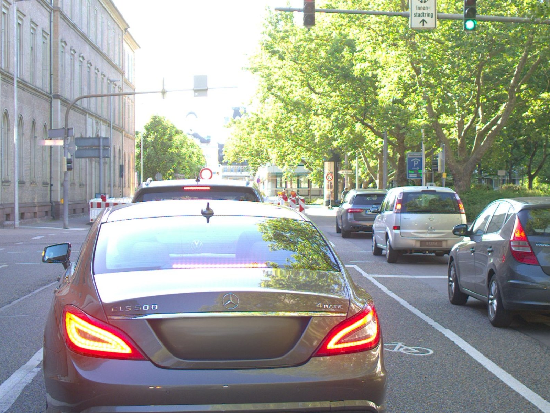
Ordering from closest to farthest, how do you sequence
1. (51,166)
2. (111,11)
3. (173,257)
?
(173,257), (51,166), (111,11)

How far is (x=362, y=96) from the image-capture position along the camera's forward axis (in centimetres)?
6558

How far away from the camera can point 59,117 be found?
5585 centimetres

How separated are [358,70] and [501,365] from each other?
55.4 meters

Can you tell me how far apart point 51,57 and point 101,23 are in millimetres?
15647

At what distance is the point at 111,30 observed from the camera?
2889 inches

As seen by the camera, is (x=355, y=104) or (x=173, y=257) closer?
(x=173, y=257)

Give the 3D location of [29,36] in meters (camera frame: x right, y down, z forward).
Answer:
(-10.35, -7.07, 49.33)

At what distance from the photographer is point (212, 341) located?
5.70m

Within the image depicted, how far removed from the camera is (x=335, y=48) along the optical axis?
66244 millimetres

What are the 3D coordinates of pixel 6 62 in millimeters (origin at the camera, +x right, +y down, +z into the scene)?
(-10114, -5356, 44067)

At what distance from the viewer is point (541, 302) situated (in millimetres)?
12384

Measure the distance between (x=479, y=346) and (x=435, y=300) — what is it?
15.9 feet

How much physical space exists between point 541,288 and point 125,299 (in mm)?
7552

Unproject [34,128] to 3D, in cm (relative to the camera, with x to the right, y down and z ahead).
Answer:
(-1020, -329, 4972)

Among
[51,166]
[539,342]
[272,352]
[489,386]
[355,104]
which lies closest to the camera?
[272,352]

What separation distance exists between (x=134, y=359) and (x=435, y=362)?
5.41 meters

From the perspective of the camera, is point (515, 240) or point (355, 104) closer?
point (515, 240)

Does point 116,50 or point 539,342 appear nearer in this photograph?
point 539,342

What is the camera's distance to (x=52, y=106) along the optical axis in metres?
53.8

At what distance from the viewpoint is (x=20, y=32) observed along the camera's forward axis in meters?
46.7

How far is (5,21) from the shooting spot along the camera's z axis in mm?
44011

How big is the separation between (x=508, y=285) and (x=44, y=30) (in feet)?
139
